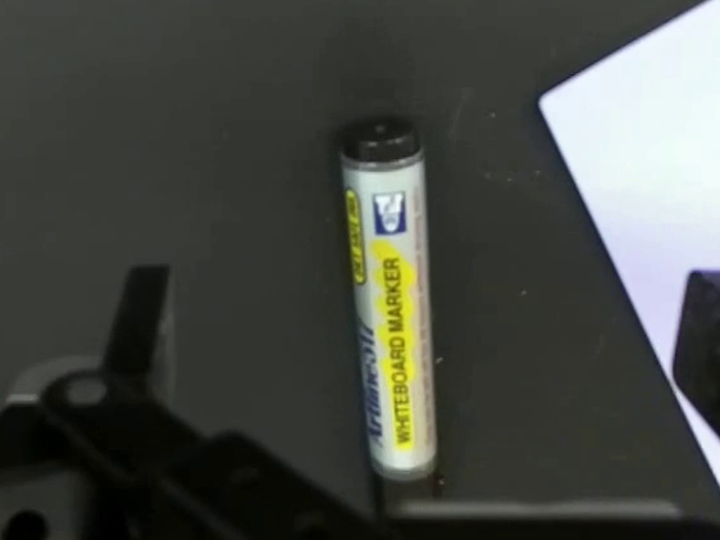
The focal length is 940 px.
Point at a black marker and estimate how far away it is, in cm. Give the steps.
Position in the image: (391, 307)
Endpoints: (355, 305), (429, 298)
Size in pixels = √((429 − 355)² + (305 − 298)²) = 74 px
Real size ≈ 1.8 cm
Depth = focal length × real size ÷ size in pixels = 940 × 1.8 ÷ 74 = 22.9 cm
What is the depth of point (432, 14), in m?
0.216
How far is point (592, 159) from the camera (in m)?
0.230
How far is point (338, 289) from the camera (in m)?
0.241
